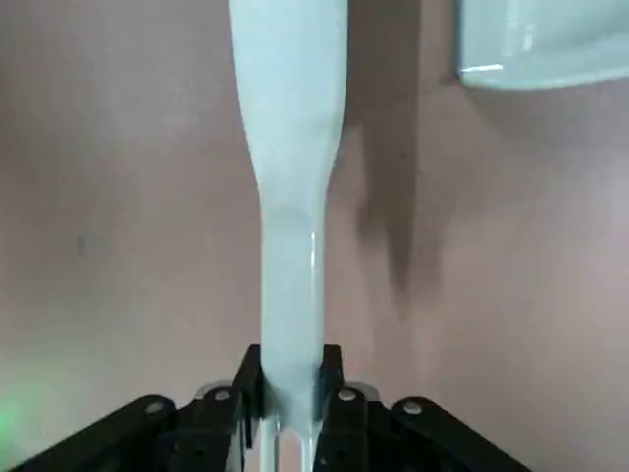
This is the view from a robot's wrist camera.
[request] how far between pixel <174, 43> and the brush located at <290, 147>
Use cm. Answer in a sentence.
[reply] distance from pixel <174, 43> to the brush located at <290, 147> is roughly 9.6 cm
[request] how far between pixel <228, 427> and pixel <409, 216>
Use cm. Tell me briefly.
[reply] distance from pixel <228, 427> to pixel <409, 216> is roughly 14.2 cm
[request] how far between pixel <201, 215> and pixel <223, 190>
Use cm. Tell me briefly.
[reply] distance from pixel <201, 215> to pixel <223, 190> is roughly 2.2 cm
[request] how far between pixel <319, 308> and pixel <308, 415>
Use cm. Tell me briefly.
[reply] distance from pixel <319, 308> to pixel <308, 415> is roughly 3.9 cm
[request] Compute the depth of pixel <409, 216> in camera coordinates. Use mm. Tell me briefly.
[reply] Looking through the camera, pixel <409, 216> is about 202 mm away.
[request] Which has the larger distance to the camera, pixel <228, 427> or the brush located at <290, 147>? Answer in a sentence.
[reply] In this photo, of pixel <228, 427> and the brush located at <290, 147>, the more distant one is the brush located at <290, 147>.
